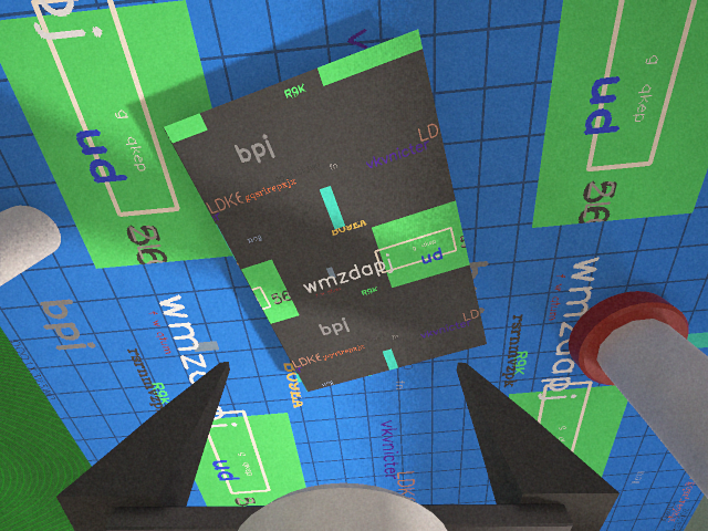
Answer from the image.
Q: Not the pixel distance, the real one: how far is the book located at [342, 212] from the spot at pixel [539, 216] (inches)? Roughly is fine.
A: 6 in
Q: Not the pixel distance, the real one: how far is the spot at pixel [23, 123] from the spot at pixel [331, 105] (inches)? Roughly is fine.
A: 8 in
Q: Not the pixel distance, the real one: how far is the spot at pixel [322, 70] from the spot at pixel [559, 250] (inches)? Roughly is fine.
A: 9 in
